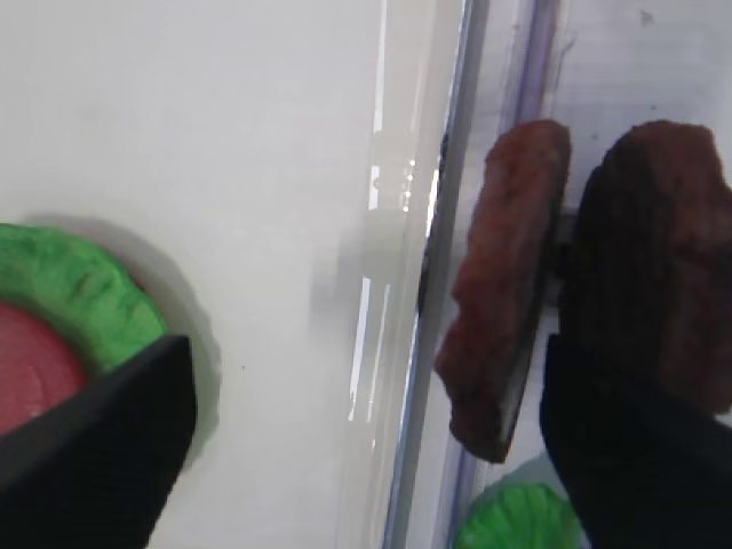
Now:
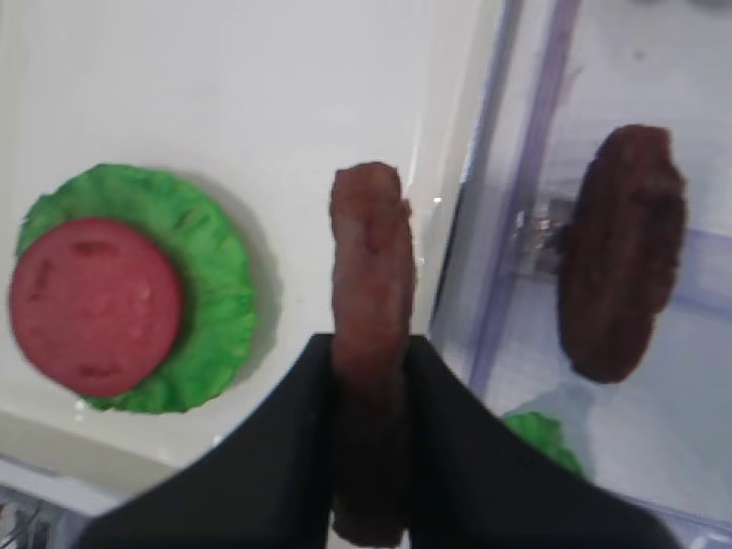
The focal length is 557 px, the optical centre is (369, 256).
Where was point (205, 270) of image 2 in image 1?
[115, 347]
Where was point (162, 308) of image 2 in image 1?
hidden
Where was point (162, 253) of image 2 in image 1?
[57, 332]
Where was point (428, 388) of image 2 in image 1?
on the gripper
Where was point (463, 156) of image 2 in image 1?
[430, 168]
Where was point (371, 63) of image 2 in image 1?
[299, 60]
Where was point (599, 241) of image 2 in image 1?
[624, 295]
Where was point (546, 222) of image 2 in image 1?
hidden
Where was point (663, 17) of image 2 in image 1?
out of view
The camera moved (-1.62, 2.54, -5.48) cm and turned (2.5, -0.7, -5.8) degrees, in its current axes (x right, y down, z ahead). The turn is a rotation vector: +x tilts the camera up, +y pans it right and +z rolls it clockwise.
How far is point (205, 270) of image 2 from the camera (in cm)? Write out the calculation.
Match in image 1: (115, 347)
Lens distortion: small
Corrected for the turn = (115, 347) rotated by (-2.5, 0.7, 5.8) degrees = (112, 346)
Shift in x = 112 - 205 = -93 px
Pixels from centre = 112 - 369 = -257 px
Depth = (focal length × move right - pixels from centre × move ahead) / shift = (557 × (-1.62) - (-257) × (-5.48)) / (-93) = (-902.34 - 1408.36) / (-93) = -2310.7 / (-93) = 24.8 cm
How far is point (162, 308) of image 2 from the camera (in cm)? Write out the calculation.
Match in image 1: hidden, so can't triangulate
Depth by eye ≈ 24.6 cm
